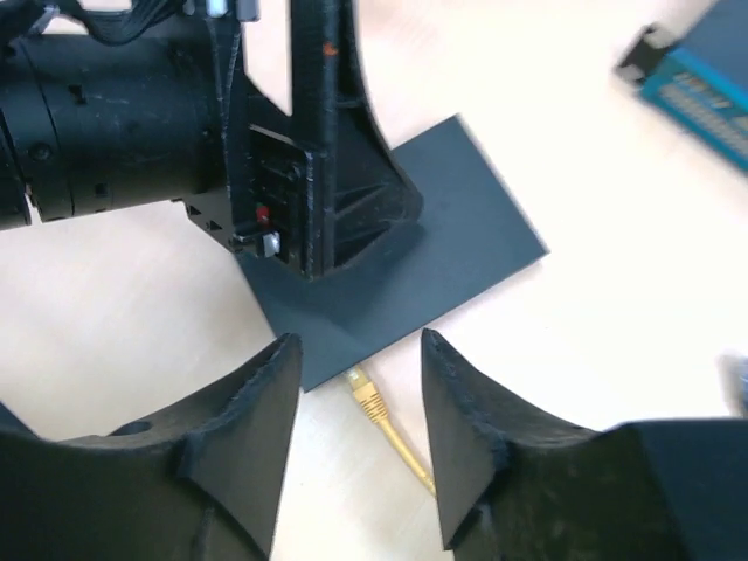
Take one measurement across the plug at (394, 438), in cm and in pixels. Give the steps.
True size ≈ 7.8 cm
Endpoints: (352, 370), (423, 485)
Apparent size = √((423 − 352)² + (485 − 370)²) = 135 px
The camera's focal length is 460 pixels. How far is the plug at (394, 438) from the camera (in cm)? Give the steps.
Distance = focal length × true size ÷ apparent size = 460 × 7.8 ÷ 135 = 26.6 cm
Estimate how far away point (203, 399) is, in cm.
9.1
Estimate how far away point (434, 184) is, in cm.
26.9
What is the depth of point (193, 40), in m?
0.146
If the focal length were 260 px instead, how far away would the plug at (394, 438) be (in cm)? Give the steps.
Distance = focal length × true size ÷ apparent size = 260 × 7.8 ÷ 135 = 15.0 cm
